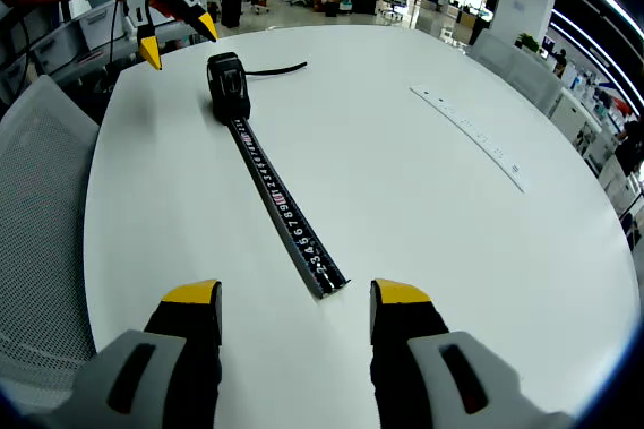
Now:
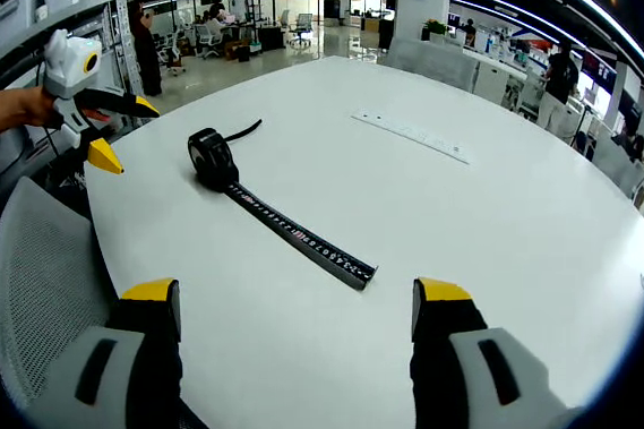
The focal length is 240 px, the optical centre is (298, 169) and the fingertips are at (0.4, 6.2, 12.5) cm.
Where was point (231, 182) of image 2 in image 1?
[239, 117]
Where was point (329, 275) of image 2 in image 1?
[292, 264]
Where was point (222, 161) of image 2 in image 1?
[230, 89]
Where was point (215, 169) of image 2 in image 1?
[223, 97]
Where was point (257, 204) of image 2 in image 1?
[253, 147]
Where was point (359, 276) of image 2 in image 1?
[322, 282]
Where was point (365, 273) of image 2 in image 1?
[333, 282]
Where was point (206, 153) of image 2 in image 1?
[217, 77]
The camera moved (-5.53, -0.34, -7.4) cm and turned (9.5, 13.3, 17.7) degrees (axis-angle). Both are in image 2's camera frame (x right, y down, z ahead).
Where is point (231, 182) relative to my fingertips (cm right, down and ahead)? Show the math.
Same point in image 1: (239, 117)
Lens distortion: small
Without the rotation = (239, 117) rotated by (-9.5, -13.3, -17.7) degrees = (169, 185)
Shift in x = 169 − 231 = -62 px
Pixels from centre = 169 − 298 = -129 px
Depth = (focal length × move right − pixels from centre × move ahead) ÷ shift = (240 × (-5.53) − (-129) × (-7.4)) ÷ (-62) = (-1327.2 − 954.6) ÷ (-62) = -2281.8 ÷ (-62) = 36.8 cm
Right of the camera ≈ -10.5 cm
Down from the camera ≈ 2.0 cm
Offset = (right, down, depth) − fingertips = (-10.5, 2.0, 36.8) − (0.4, 6.2, 12.5) = (-10.9, -4.2, 24.3) cm
If I closed now, would that point be between the fingertips? no
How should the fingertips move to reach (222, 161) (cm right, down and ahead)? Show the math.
Same point in image 1: (230, 89)
Lens distortion: small
Without the rotation = (230, 89) rotated by (-9.5, -13.3, -17.7) degrees = (151, 159)
Shift in x = 151 − 222 = -71 px
Pixels from centre = 151 − 298 = -147 px
Depth = (focal length × move right − pixels from centre × move ahead) ÷ shift = (240 × (-5.53) − (-147) × (-7.4)) ÷ (-71) = (-1327.2 − 1087.8) ÷ (-71) = -2415 ÷ (-71) = 34.0 cm
Right of the camera ≈ -11.2 cm
Down from the camera ≈ -1.3 cm
Offset = (right, down, depth) − fingertips = (-11.2, -1.3, 34.0) − (0.4, 6.2, 12.5) = (-11.6, -7.5, 21.5) cm
If I closed now, would that point be between the fingertips? no
